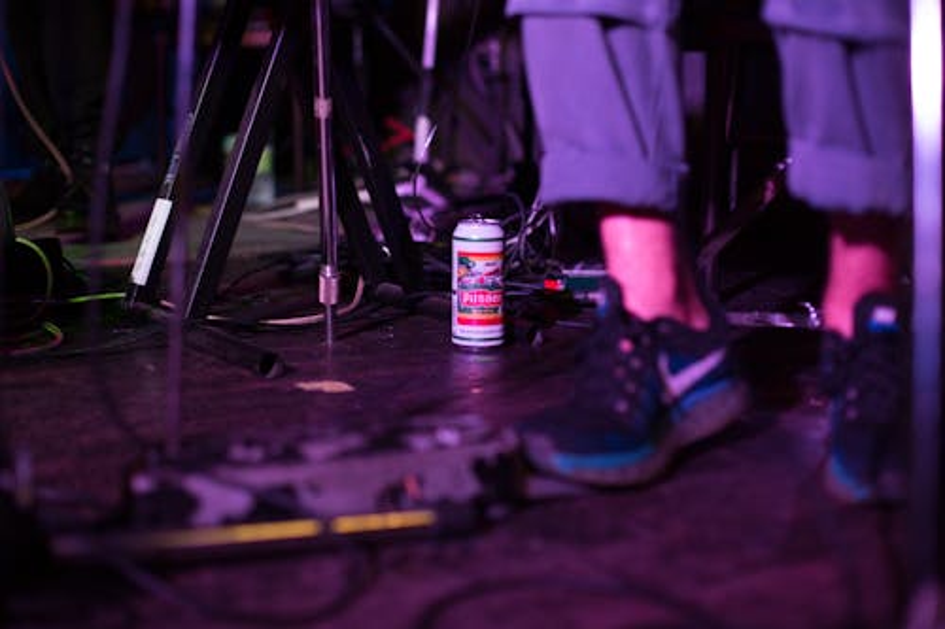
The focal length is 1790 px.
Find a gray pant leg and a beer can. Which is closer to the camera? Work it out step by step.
Gray pant leg: at (605, 110), depth ≈ 180.6 cm
Beer can: at (477, 284), depth ≈ 242.0 cm
Compare the depths: 180.6 < 242.0
Answer: gray pant leg
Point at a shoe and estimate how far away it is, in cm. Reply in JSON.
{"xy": [637, 399], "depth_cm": 178.5}
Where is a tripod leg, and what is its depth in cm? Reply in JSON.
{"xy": [239, 172], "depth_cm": 244.4}
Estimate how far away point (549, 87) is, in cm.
183.8
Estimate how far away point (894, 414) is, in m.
1.745
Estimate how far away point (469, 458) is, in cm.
168.9
